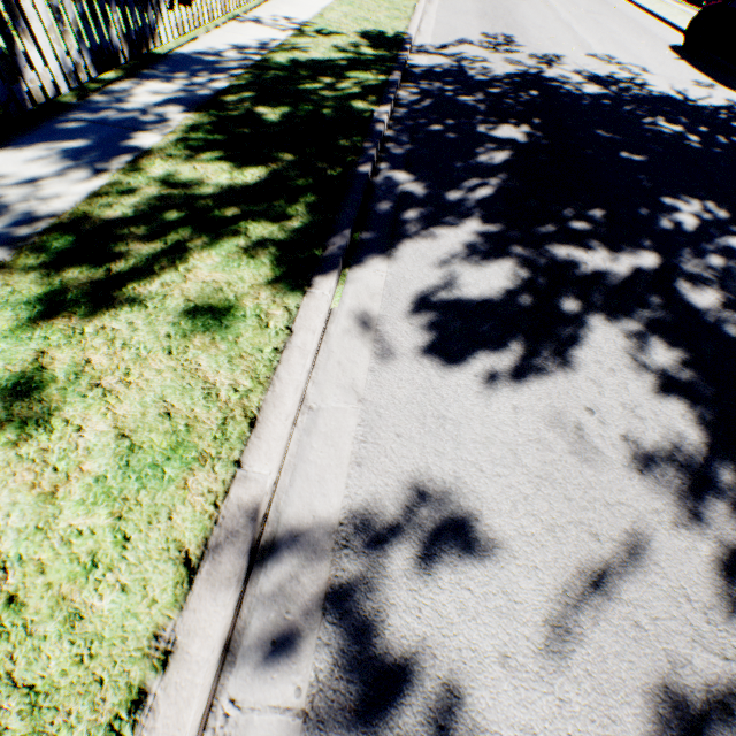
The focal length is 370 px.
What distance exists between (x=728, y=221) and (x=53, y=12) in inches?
303

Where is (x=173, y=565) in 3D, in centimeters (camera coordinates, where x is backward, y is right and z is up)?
(-150, -79, -80)

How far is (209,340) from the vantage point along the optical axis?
2.21 metres

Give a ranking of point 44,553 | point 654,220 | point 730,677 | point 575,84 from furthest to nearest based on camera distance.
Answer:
1. point 575,84
2. point 654,220
3. point 730,677
4. point 44,553

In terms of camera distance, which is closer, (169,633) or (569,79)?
(169,633)

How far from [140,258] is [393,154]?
3.11 m

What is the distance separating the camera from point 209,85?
15.3ft

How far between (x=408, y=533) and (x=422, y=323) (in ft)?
4.73

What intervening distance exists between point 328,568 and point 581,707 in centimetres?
113

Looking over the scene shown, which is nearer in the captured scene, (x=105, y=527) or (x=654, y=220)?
(x=105, y=527)

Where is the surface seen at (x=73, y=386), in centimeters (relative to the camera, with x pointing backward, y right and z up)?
(-193, -154, -10)

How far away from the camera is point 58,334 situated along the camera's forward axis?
2.12 meters

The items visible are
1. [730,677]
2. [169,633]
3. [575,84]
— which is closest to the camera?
[169,633]

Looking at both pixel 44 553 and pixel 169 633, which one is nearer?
pixel 169 633

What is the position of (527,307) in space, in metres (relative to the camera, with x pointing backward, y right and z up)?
(-2.90, 1.26, 0.48)

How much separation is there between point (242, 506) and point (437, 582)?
0.95m

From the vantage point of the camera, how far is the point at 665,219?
13.3ft

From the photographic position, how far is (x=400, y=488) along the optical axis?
1916 mm

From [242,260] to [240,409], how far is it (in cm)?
127

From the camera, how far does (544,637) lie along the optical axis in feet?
5.20

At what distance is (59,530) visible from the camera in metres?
1.53

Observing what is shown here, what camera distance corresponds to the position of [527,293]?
118 inches

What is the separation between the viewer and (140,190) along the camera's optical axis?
10.1 feet
